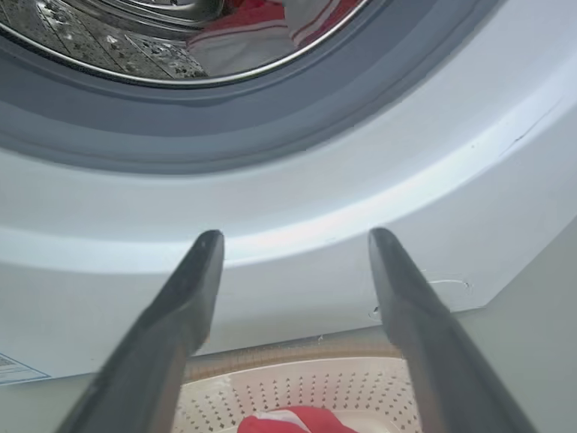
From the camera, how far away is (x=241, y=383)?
1.116 ft

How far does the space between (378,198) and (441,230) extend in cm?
6.2

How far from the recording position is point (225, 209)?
262mm

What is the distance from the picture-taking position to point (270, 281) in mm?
314

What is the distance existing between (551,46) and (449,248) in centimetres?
17.0

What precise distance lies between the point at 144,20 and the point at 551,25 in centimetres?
44.8

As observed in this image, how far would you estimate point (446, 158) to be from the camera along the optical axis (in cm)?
24.8

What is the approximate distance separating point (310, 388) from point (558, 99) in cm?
31.9

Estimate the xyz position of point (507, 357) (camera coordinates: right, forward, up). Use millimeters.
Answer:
(282, 457, -182)

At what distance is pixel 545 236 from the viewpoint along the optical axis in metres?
0.326

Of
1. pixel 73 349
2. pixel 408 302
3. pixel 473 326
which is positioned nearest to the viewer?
pixel 408 302

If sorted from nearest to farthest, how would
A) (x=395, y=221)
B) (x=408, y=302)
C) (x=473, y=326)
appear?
(x=408, y=302) < (x=395, y=221) < (x=473, y=326)

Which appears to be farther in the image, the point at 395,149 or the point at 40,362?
the point at 40,362

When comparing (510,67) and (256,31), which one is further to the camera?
(256,31)

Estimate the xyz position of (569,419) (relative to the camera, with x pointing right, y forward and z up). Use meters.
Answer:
(0.333, 0.408, -0.242)

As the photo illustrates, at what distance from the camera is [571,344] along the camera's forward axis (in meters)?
0.462

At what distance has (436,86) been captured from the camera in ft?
0.674

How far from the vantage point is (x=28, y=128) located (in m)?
0.190

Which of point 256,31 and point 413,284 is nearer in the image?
point 413,284

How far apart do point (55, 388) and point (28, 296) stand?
0.788ft

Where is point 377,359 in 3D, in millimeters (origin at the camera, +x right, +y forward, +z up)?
(78, 321, -126)

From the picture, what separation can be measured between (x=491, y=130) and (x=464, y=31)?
0.256ft

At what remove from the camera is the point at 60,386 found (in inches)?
17.54
